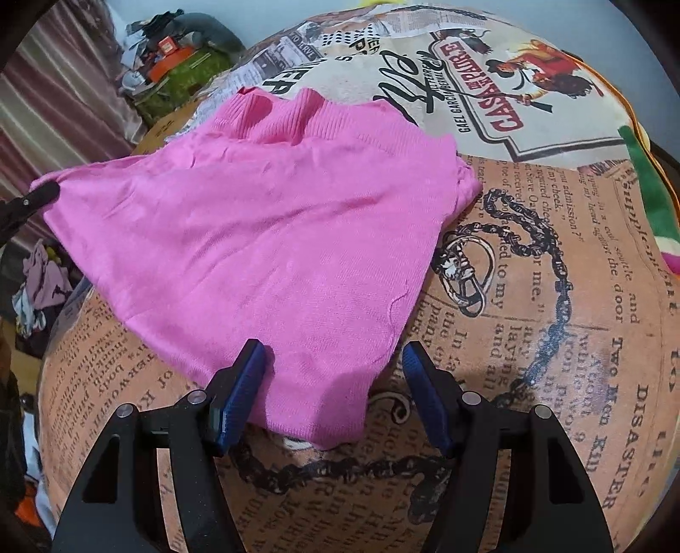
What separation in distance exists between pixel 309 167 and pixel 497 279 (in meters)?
0.145

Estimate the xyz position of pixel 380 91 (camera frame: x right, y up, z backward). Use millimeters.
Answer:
(52, 205, -225)

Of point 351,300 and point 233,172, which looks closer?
point 351,300

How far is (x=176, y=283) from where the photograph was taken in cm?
13.2

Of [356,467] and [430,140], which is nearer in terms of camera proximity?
[356,467]

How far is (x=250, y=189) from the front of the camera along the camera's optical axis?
16.3 centimetres

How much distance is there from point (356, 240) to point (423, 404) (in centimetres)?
9.0

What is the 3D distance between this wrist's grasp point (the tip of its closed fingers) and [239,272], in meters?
0.065

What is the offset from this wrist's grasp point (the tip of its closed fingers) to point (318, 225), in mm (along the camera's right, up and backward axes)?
(-9, 69, -19)

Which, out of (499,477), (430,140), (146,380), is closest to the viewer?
(499,477)

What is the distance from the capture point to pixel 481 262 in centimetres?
14.2

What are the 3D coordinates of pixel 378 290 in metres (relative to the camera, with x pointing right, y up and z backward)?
(0.022, -0.004, -0.125)

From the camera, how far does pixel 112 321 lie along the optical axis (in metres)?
0.125

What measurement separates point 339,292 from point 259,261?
47 mm

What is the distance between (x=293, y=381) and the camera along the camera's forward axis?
10.2 cm

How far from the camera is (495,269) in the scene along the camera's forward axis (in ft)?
0.439

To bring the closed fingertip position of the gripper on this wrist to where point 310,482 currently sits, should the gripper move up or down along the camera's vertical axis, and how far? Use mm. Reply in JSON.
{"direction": "down", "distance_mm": 42}

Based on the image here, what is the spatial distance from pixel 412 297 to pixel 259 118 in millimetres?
219

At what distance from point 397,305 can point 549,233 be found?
121mm

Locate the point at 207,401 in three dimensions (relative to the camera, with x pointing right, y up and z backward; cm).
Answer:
(-4.0, -3.8, -7.0)

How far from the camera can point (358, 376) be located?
0.104 m

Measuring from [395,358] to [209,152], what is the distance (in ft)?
0.754

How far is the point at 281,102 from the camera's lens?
0.694 ft

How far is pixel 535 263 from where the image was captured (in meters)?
0.119

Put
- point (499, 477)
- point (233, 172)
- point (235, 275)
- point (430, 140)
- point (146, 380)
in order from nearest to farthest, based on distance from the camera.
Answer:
1. point (499, 477)
2. point (146, 380)
3. point (235, 275)
4. point (233, 172)
5. point (430, 140)

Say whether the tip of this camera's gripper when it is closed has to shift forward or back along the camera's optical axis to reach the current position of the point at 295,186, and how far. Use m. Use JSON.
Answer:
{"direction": "forward", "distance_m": 0.036}

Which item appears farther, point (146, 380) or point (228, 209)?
point (228, 209)
